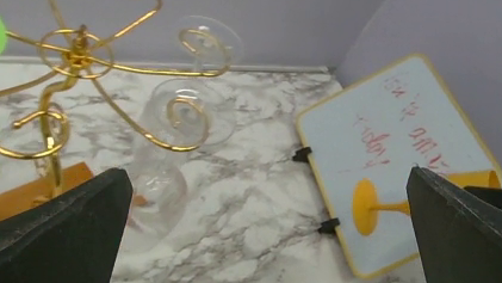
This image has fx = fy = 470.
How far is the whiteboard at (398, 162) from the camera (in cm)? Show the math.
Real size ≈ 27.8 cm
Opposite edges: (326, 202), (470, 124)
Apparent size = √((470 − 326)² + (202 − 124)²) = 164 px
Distance = focal length × real size / apparent size = 470 × 27.8 / 164 = 79.7 cm
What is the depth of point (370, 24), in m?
1.107
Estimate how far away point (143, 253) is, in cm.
63.3
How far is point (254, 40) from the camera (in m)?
0.982
